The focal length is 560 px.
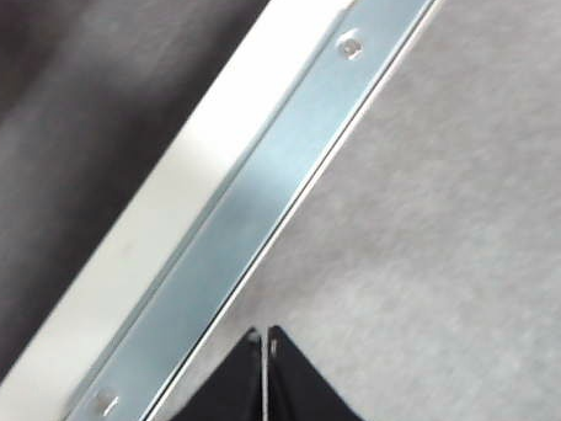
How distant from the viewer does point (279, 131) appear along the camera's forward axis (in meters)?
0.160

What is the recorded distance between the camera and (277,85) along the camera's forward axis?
162 mm

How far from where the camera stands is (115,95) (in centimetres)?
20.0

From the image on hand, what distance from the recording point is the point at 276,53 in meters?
0.163

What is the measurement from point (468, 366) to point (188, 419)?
5.65 inches

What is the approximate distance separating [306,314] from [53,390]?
86 millimetres

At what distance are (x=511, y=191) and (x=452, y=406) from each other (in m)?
0.079

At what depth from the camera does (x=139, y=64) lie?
201mm

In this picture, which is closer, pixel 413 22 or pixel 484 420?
pixel 413 22

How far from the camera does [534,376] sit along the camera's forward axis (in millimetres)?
200

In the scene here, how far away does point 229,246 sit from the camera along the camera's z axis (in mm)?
157

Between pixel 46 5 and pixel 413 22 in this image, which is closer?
pixel 413 22

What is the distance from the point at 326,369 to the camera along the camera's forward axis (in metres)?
0.198

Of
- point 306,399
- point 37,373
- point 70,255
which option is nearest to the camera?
point 306,399

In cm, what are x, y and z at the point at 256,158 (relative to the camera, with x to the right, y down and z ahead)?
(-0.7, -1.5, 16.0)

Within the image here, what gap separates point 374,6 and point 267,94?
1.57 inches

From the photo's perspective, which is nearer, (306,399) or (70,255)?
(306,399)

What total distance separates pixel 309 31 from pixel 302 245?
7.5 cm

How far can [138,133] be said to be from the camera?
0.653 feet

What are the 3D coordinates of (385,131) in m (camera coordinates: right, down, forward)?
(0.038, -0.029, 0.203)

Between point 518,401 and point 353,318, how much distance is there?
64 mm

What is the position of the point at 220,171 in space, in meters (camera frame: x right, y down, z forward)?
(-0.017, -0.011, 0.160)

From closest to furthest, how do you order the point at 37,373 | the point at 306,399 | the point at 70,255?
the point at 306,399
the point at 37,373
the point at 70,255
